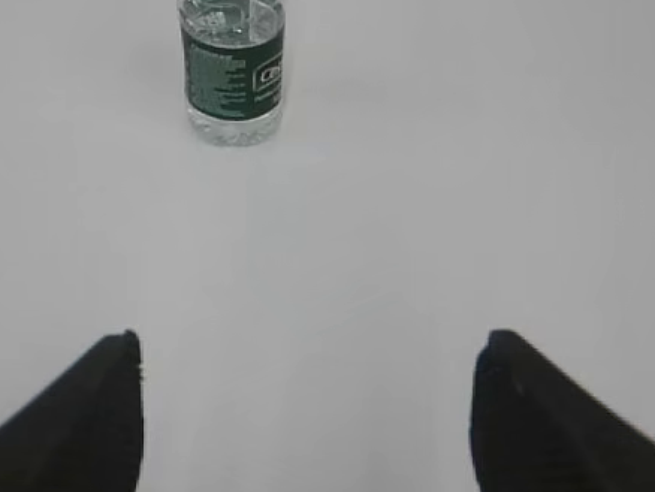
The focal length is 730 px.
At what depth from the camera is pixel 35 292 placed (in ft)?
1.242

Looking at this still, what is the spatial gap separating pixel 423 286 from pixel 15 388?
0.211 metres

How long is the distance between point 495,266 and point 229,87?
0.179 m

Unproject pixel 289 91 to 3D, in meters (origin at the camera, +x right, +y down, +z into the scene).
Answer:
(-0.025, -0.103, 0.483)

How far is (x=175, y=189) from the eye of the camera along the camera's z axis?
42.6cm

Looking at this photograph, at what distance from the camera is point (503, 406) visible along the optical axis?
0.106 metres

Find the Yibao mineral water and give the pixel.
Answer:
(231, 18)

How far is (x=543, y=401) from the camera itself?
0.094 m

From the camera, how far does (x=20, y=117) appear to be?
0.447 m

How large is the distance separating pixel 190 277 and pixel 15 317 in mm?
88

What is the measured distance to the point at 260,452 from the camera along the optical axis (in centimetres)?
34.2

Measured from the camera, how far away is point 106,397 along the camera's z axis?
9.9 cm

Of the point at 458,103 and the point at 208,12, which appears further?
the point at 458,103

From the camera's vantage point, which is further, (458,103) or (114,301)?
(458,103)

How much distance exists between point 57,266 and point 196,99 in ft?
0.398

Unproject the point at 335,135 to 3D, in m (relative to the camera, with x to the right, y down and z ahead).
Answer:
(0.005, -0.071, 0.464)

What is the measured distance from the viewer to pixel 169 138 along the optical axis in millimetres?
449
